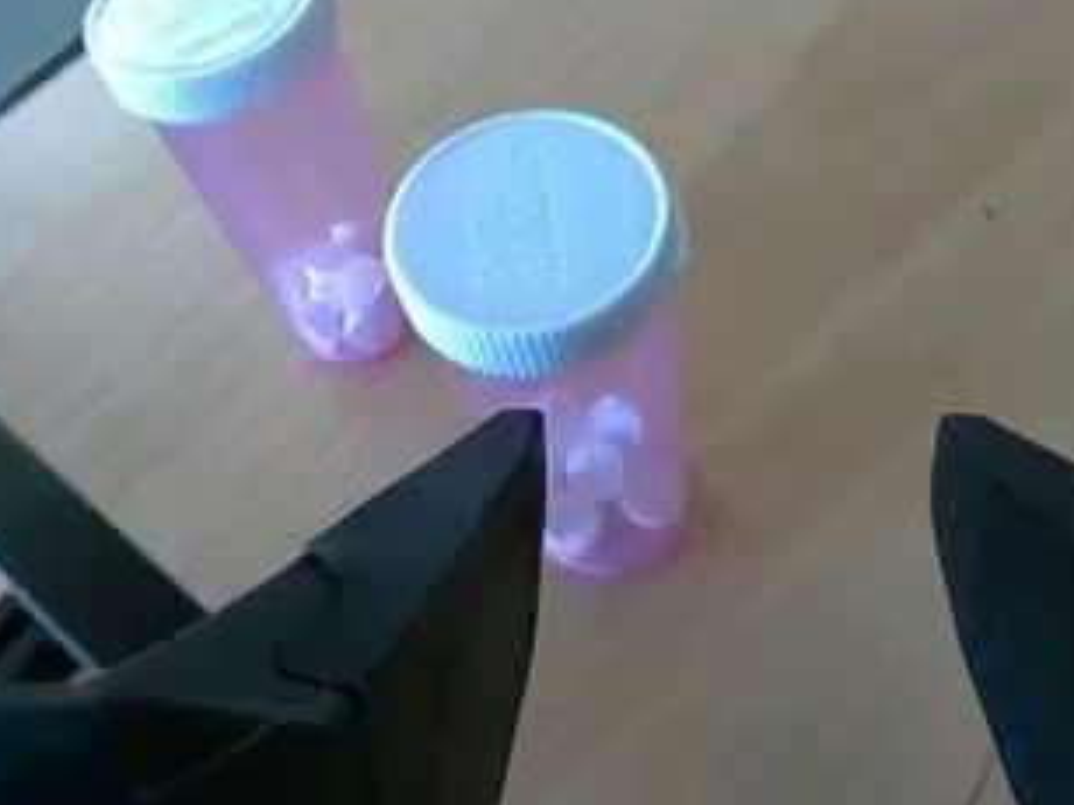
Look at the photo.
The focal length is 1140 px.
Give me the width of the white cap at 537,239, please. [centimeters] approx. 2.6 centimeters
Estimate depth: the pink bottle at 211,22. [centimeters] approx. 12.2 centimeters
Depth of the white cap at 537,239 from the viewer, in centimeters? approx. 10.1 centimeters
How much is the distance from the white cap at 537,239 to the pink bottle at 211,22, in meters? approx. 0.049 meters
